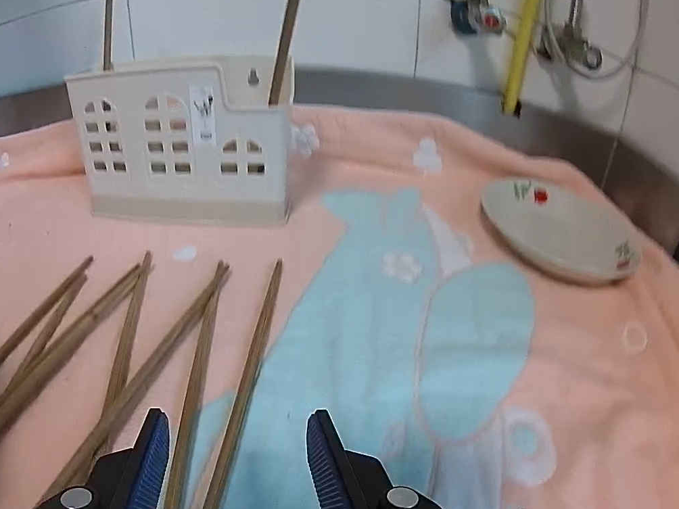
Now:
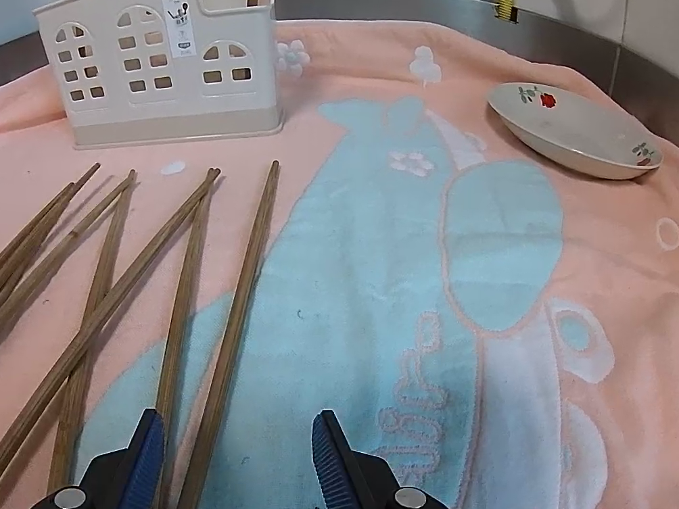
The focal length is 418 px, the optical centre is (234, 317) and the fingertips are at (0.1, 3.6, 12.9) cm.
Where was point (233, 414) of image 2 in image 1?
[230, 497]
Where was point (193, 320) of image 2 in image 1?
[200, 415]
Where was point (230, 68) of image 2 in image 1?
[245, 162]
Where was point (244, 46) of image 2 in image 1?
[260, 143]
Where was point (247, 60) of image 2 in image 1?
[262, 157]
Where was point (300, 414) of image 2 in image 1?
[283, 503]
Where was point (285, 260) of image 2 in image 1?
[280, 364]
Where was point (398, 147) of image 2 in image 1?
[392, 247]
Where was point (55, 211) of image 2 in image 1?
[75, 285]
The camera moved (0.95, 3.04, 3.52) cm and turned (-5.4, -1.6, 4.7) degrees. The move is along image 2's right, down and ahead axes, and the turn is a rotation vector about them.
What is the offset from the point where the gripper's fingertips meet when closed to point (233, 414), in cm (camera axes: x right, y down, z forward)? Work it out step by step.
Same point in image 1: (230, 497)
Lens distortion: too large to triangulate
Depth by eye ~ 15.3 cm
Right of the camera = (x - centre x) * depth / focal length = (233 - 234) * 15.3 / 418 = 0.0 cm
Down from the camera = (y - centre y) * depth / focal length = (414 - 317) * 15.3 / 418 = 3.6 cm
Offset = (right, down, depth) - fingertips = (0.0, 3.6, 15.3) - (0.1, 3.6, 12.9) = (-0.1, 0.0, 2.4) cm
Would closing now pinch that exact spot? no
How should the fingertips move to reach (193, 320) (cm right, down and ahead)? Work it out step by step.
Same point in image 1: (200, 415)
Lens distortion: small
Without the rotation = (200, 415) rotated by (5.4, 1.6, -4.7) degrees = (219, 376)
Shift in y = 376 - 320 = 56 px
Pixels from centre = 376 - 317 = 59 px
Depth = (focal length * move down - pixels from centre * move ahead) / shift = (418 * 3.04 - 59 * 3.52) / 56 = (1270.72 - 207.68) / 56 = 1063.04 / 56 = 19.0 cm
Right of the camera = (x - centre x) * depth / focal length = (193 - 234) * 19.0 / 418 = -1.9 cm
Down from the camera = (y - centre y) * depth / focal length = (320 - 317) * 19.0 / 418 = 0.1 cm
Offset = (right, down, depth) - fingertips = (-1.9, 0.1, 19.0) - (0.1, 3.6, 12.9) = (-2.0, -3.5, 6.1) cm
Would closing now pinch that exact spot? no
